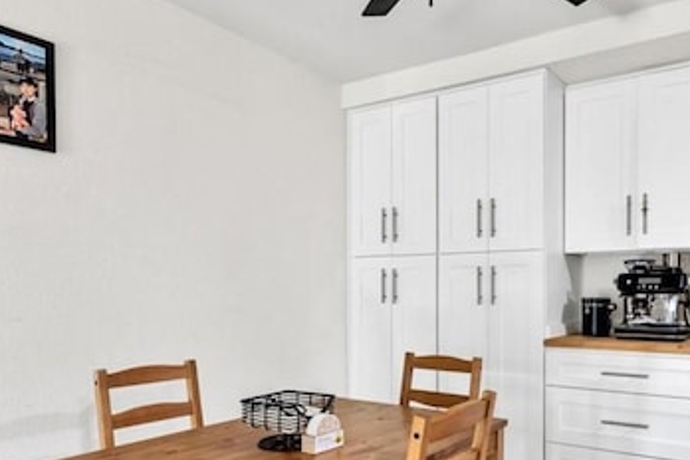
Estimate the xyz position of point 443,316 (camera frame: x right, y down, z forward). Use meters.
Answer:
(0.60, 0.53, 3.36)

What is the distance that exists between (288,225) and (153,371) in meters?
1.54

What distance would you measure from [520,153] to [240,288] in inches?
67.3

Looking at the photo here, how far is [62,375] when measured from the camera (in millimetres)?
2457

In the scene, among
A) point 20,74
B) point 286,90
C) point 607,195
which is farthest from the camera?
point 286,90

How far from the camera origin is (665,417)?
2467mm

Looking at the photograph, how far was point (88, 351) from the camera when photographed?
2.54 metres

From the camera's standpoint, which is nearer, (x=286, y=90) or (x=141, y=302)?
(x=141, y=302)

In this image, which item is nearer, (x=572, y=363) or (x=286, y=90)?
(x=572, y=363)

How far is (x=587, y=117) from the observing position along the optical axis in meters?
3.18

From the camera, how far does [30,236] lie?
2.45 metres

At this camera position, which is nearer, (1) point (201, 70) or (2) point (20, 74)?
(2) point (20, 74)

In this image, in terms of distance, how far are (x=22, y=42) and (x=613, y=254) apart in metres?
3.04

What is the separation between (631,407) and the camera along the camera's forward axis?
101 inches

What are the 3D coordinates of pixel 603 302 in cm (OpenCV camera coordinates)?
(146, 40, 299)

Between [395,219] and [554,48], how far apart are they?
4.45 feet

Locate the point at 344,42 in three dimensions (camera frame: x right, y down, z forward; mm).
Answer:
(23, -1013, 3335)

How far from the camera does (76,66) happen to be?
267 centimetres

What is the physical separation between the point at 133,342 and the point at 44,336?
14.2 inches

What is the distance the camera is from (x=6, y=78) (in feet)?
8.05

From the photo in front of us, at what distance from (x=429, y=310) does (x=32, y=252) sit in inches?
79.5

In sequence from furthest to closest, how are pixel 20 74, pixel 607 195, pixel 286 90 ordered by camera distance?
pixel 286 90 > pixel 607 195 > pixel 20 74

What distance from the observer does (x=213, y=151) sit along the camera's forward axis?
314cm
